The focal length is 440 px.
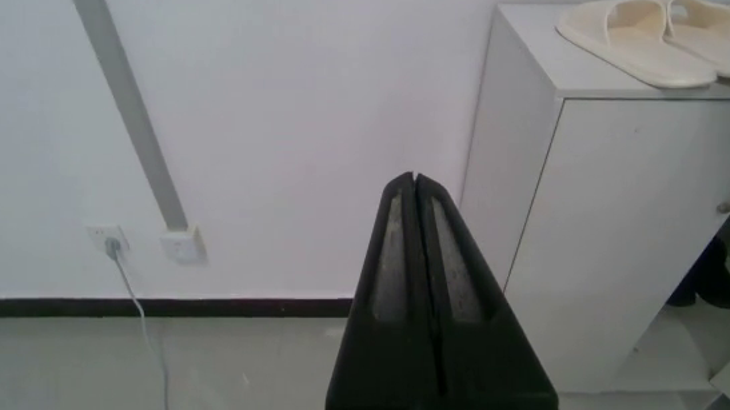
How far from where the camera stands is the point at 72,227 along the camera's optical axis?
875 mm

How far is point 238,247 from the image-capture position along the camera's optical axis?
90.7 centimetres

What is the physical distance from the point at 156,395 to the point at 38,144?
0.55 metres

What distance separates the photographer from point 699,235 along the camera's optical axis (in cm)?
50.5

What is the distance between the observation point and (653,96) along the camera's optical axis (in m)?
0.38

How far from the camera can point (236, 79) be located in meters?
0.67

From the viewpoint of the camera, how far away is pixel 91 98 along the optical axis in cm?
69.0

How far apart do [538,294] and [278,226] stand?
50.3cm

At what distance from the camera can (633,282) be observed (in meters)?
0.56

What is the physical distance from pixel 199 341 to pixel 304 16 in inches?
30.09

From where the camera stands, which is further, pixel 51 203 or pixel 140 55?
pixel 51 203

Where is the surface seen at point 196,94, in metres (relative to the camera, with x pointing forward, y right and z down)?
(0.682, -0.258, -0.171)

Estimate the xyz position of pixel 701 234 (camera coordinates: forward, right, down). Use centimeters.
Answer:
(50.4, 40.0, 3.5)

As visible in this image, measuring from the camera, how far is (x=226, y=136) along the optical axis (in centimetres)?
73.2

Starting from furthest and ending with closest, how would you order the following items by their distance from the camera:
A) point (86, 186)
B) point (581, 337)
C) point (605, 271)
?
point (86, 186)
point (581, 337)
point (605, 271)

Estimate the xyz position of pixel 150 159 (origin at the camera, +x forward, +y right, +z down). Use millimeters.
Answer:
(742, -358, -76)

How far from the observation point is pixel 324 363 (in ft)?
3.17

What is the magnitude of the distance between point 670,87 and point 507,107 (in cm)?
18.8

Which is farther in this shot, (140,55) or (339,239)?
(339,239)

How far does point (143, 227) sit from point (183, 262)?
11.3 centimetres

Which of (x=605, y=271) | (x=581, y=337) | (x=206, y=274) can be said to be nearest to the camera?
(x=605, y=271)

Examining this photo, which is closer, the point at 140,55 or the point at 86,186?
the point at 140,55

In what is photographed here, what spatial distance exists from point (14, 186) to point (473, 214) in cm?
82.1
